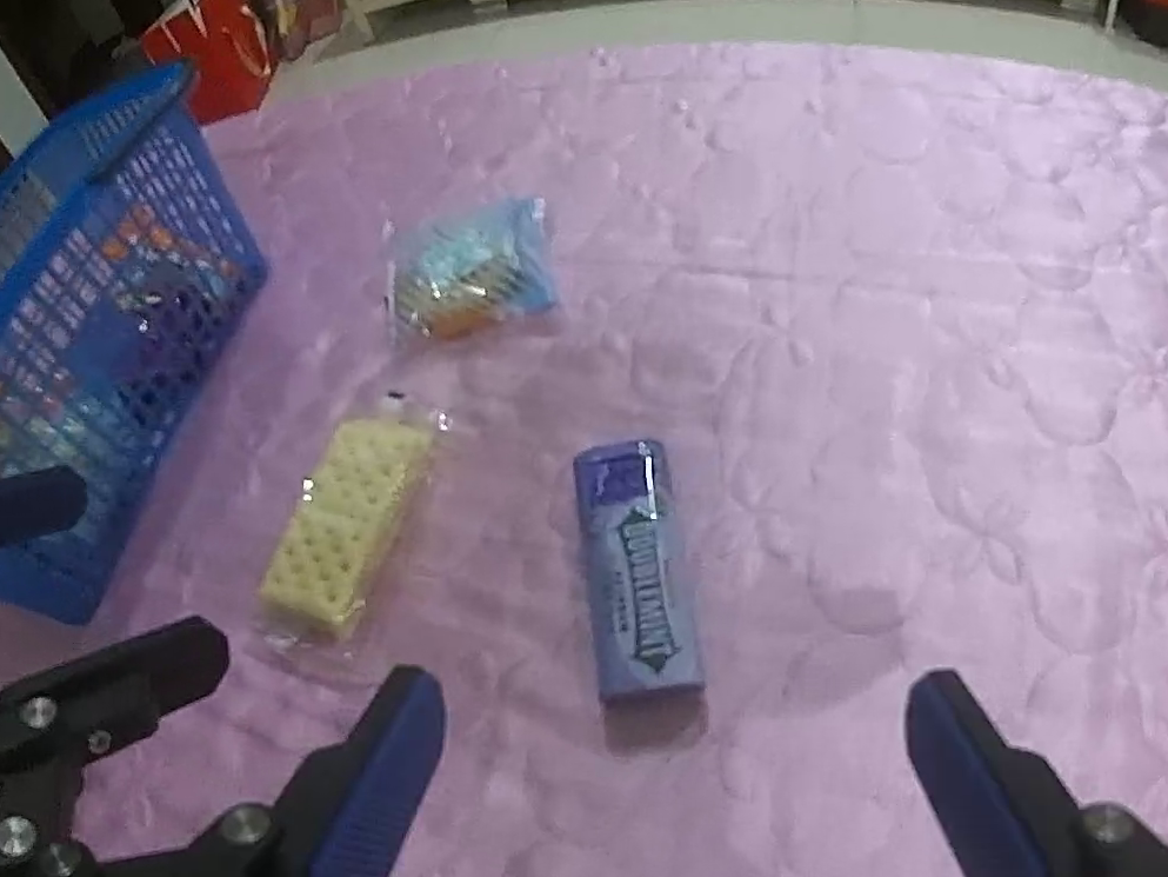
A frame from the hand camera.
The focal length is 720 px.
(1) To crop this photo so the crackers at pixel (348, 527) is cut out but the gum pack at pixel (642, 586) stays in, which side should be trimmed: left or right?
a) right b) left
Solution: b) left
(2) After mirroring the image left-to-right, would the gum pack at pixel (642, 586) sit to the right or left of the crackers at pixel (348, 527)?
a) left b) right
Solution: a) left
(3) Where would you grab the basket at pixel (72, 321), its right or left side, to pull it in toward the middle of the image?
a) left b) right
Solution: b) right
(4) If the camera had to dodge the basket at pixel (72, 321), which way should it dodge, right or left?
a) right b) left
Solution: a) right
